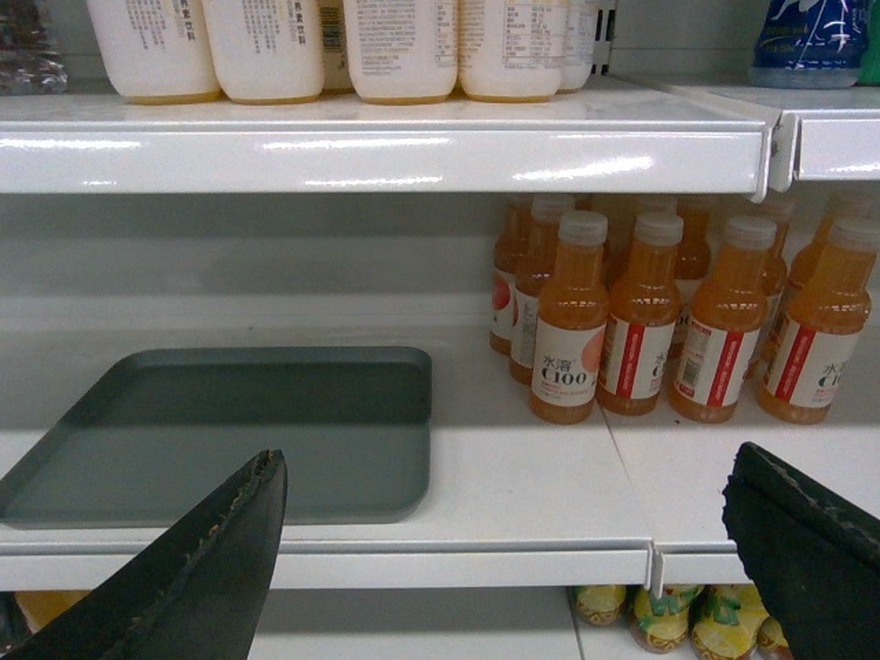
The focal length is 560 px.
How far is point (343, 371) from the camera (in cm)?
60.8
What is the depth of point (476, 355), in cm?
63.6
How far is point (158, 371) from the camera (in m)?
0.61
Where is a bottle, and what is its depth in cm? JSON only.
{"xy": [729, 308], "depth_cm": 48.6}
